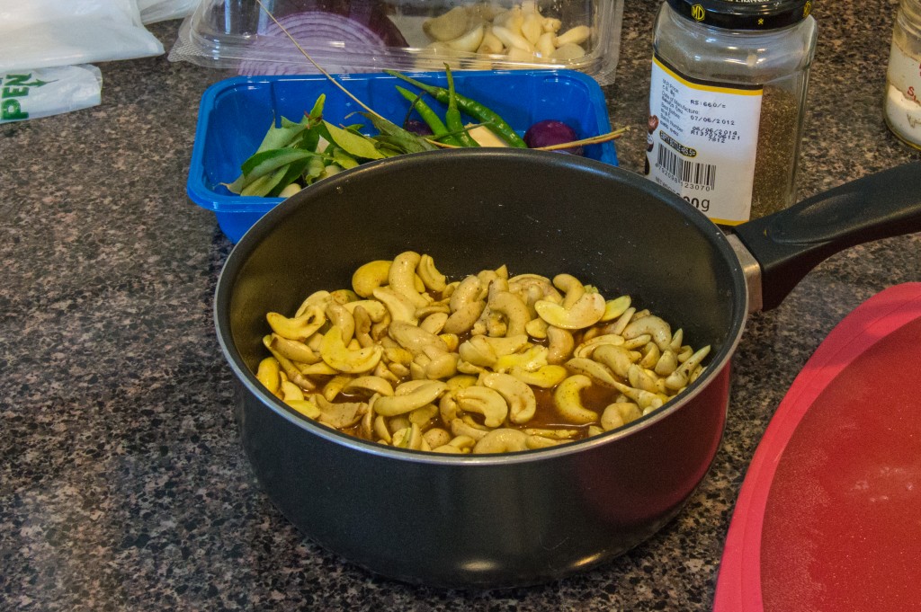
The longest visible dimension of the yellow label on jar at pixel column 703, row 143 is 0.071 m.
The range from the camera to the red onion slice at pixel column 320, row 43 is 0.714 m.
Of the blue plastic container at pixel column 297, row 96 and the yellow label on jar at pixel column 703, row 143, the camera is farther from the blue plastic container.
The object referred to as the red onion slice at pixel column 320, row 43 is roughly 0.076 m long.
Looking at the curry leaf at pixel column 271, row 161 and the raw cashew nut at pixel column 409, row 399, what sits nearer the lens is the raw cashew nut.
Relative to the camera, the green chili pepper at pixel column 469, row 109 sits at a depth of 0.662 m.
